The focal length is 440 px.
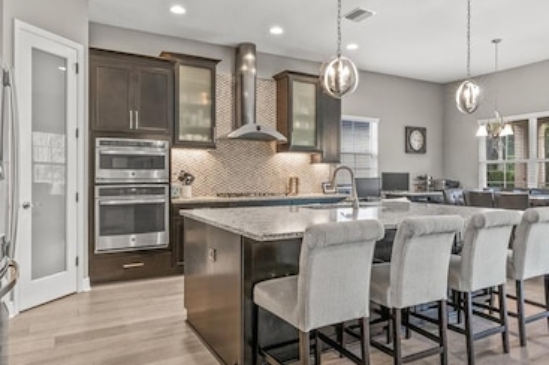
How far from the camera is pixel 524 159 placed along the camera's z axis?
6.75 meters

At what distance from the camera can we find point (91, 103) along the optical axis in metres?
4.75

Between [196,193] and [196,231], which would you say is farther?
[196,193]

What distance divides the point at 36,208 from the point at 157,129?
151cm

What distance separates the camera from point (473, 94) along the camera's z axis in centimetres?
352

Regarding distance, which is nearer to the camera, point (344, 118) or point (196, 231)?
point (196, 231)

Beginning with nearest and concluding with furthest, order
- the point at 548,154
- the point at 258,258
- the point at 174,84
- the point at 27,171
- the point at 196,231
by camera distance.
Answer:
the point at 258,258
the point at 196,231
the point at 27,171
the point at 174,84
the point at 548,154

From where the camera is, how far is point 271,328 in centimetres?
261

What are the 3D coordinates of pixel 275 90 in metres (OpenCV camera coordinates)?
(0.04, -1.35, 6.39)

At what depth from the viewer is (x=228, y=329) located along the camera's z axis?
2.69 metres

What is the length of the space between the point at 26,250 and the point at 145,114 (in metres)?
1.86

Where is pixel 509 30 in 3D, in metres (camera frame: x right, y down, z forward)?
(2.87, -1.85, 5.09)

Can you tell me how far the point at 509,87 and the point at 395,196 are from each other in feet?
8.53

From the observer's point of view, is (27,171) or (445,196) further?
(445,196)

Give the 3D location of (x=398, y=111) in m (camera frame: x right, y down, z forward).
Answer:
(2.23, -1.27, 7.63)

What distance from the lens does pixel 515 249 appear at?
2.86 metres

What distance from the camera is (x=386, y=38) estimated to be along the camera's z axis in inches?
218

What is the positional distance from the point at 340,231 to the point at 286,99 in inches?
171

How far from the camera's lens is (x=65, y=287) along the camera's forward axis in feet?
14.4

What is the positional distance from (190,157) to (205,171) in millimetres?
268

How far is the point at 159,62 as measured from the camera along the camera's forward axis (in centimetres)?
515

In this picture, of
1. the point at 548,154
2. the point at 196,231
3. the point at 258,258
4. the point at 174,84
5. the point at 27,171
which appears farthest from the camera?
the point at 548,154

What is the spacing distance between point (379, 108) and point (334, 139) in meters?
1.42
